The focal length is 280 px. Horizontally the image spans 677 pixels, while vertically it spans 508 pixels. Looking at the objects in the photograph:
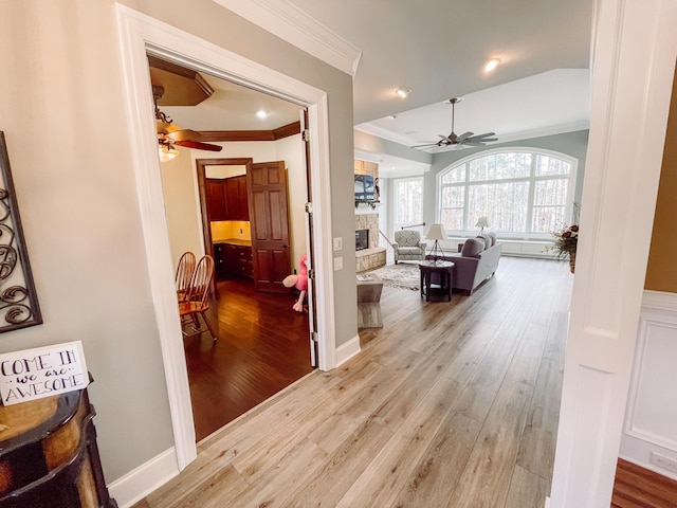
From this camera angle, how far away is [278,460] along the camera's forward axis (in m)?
1.70

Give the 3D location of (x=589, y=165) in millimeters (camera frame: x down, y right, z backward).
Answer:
(-303, 862, -959)

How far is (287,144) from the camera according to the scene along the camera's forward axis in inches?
178

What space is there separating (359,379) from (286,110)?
10.9 feet

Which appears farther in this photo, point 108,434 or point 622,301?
point 108,434

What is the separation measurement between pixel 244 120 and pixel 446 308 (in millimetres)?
4012

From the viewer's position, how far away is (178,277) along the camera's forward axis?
12.9 feet

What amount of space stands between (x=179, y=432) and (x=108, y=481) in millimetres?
331

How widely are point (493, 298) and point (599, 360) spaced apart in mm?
3833

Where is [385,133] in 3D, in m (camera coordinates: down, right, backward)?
(-2.81, 1.10, -6.54)

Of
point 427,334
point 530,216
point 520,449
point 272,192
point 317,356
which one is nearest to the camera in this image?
point 520,449

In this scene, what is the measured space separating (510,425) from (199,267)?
3350mm

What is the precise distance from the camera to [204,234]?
4.92m

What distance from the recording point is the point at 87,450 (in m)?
1.04

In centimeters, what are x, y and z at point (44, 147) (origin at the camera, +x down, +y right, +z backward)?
(-43, -118, -112)

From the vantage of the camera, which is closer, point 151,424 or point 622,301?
point 622,301

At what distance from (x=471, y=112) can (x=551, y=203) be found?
13.0 feet

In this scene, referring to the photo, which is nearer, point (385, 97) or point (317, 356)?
point (317, 356)

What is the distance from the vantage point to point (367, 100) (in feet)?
11.7

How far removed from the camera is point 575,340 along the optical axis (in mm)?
1036

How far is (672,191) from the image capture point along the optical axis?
137 centimetres

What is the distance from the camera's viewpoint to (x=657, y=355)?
4.96 feet

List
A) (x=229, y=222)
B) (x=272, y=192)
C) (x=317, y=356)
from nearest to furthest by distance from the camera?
1. (x=317, y=356)
2. (x=272, y=192)
3. (x=229, y=222)
